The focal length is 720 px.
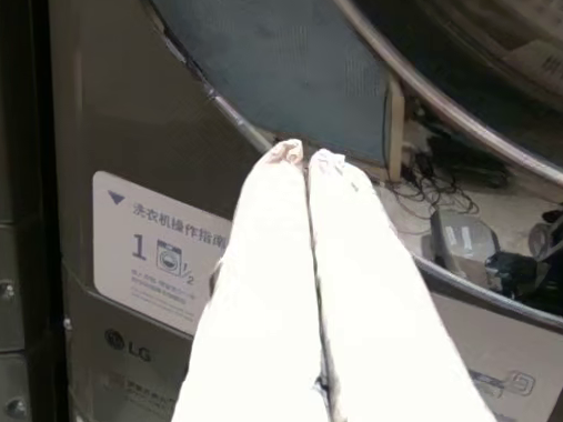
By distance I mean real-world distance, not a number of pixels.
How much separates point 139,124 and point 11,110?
0.457 ft

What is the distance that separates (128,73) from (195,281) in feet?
0.424

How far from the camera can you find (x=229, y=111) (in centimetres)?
38.0

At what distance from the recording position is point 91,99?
416 mm

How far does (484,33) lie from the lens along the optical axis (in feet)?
1.126

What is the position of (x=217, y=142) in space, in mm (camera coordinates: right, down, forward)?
(-36, -37, 392)

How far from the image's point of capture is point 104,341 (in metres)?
0.505

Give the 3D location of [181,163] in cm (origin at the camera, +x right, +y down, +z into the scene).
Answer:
(-5.7, -2.7, 40.8)

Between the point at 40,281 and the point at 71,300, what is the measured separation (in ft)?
0.277

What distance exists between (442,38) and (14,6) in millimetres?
284

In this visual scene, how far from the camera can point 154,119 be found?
403mm

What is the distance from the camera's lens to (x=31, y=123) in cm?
51.3

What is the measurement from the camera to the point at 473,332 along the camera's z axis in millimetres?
380

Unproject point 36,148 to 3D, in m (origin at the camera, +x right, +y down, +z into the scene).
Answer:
(-0.181, -0.047, 0.526)

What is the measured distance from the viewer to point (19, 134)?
0.510 metres

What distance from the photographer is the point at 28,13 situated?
0.473 m
